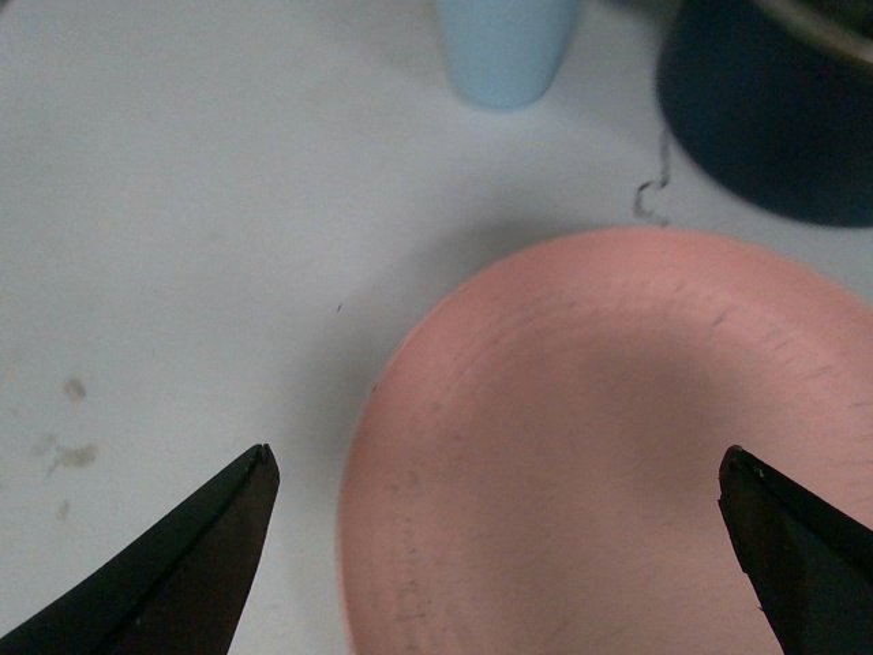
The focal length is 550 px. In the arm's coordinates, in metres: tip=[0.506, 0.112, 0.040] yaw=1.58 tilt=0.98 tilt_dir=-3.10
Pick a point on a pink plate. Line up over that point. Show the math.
Pink plate: at (528, 511)
Spot straight below the gripper: (466, 527)
Offset right in the image ≈ 0.023 m
Offset up in the image ≈ 0.007 m
Image right, in the arm's axes = (cos(yaw), sin(yaw)) = (cos(1.58), sin(1.58)) = (-0.009, 1.000)
Image up, in the arm's axes = (-sin(yaw), cos(yaw)) = (-1.000, -0.009)
Move = offset right × image right + offset up × image up = 0.023 × (-0.009, 1.000) + 0.007 × (-1.000, -0.009) = (-0.007, 0.023) m
Target = tip + move = (0.506, 0.112) + (-0.007, 0.023) = (0.499, 0.135) m
Distance to move = √((-0.007)² + 0.023²) = 0.024 m
Already lined up (within 0.02 m)? 0.024 ≥ 0.02, so no
